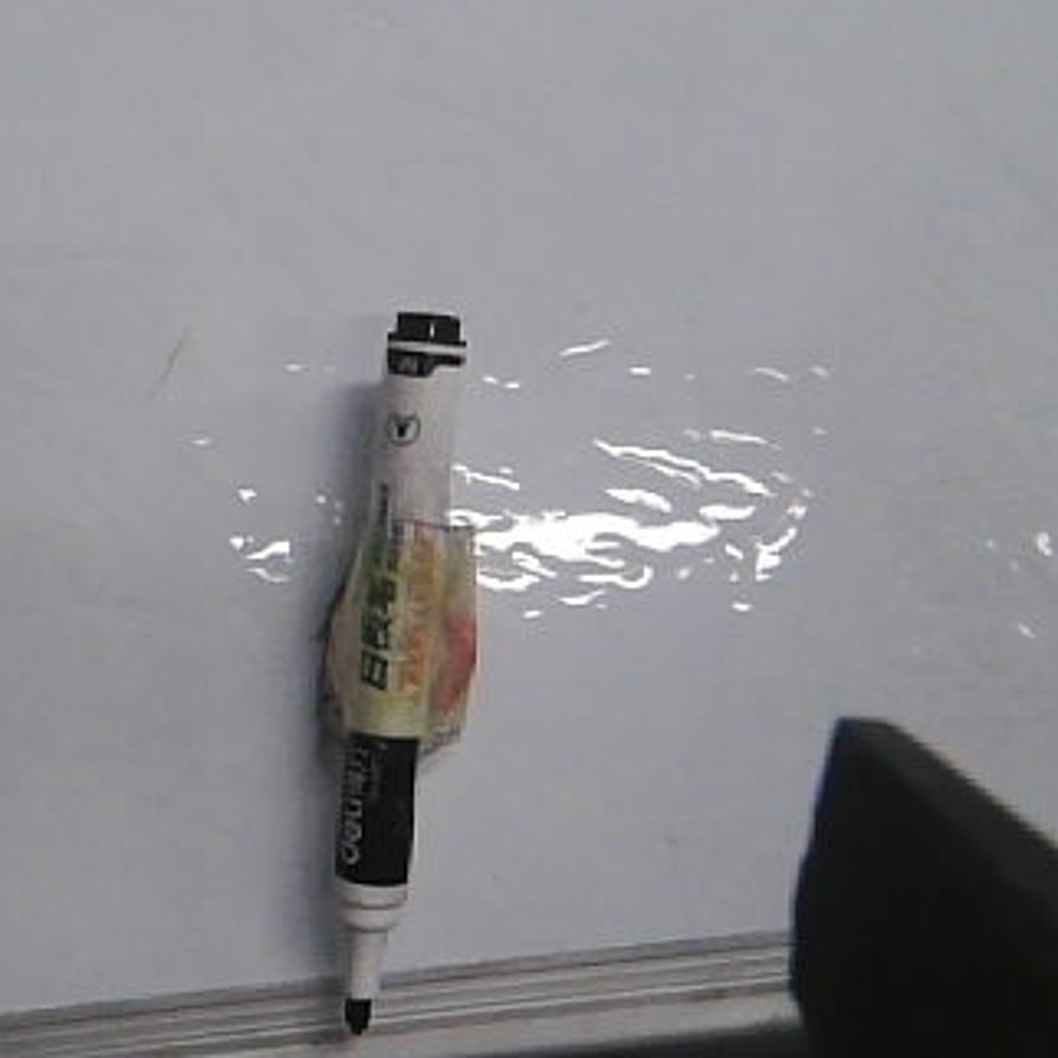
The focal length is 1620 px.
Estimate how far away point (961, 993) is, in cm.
9.2
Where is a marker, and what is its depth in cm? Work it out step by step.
Position in the image: (422, 369)
Edges: (358, 1033), (421, 313)
Size in pixels = sqrt((421 - 358)^2 + (1033 - 313)^2) = 723 px
Real size: about 13.6 cm
Depth = focal length * real size / size in pixels = 1620 * 13.6 / 723 = 30.5 cm
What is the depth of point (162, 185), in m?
0.326
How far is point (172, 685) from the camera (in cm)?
32.0
